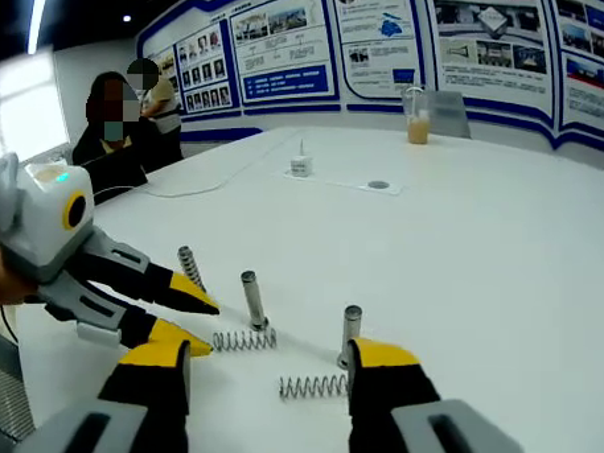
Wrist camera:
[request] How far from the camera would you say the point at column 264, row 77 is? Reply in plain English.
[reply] I'd estimate 2.51m.
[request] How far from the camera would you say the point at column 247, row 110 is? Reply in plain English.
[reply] I'd estimate 2.86m.
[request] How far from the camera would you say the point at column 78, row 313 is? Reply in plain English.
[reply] I'd estimate 0.13m.
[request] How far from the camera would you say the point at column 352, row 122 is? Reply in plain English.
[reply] I'd estimate 2.28m.
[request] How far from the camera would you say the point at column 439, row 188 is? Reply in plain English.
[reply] I'd estimate 0.47m.
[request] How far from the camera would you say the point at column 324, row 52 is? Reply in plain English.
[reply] I'd estimate 2.05m.
